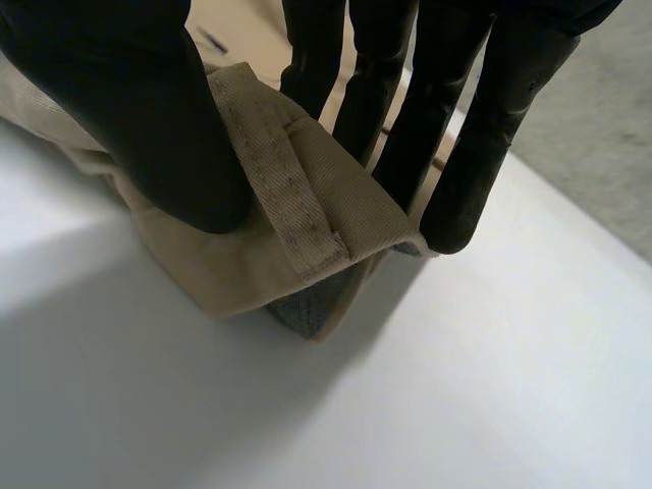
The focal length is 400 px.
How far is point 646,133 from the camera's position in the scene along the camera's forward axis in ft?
1.737

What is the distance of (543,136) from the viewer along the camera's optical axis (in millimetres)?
586

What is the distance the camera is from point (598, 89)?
1.763ft

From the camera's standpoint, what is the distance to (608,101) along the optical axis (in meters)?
0.536

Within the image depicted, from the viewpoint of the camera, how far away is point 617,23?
1.661ft

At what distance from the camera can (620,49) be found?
51.3 centimetres

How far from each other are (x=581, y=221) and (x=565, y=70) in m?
0.209

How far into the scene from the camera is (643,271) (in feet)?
1.820

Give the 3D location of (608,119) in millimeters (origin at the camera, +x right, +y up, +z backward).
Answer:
(391, 166, -543)

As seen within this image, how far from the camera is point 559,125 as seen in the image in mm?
572

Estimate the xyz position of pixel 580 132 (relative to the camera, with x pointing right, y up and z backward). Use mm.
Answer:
(365, 153, -563)

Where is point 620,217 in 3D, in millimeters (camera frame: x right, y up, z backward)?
(432, 34, -575)

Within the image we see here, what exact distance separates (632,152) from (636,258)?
152mm

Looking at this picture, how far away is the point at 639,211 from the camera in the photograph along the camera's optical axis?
0.562 meters
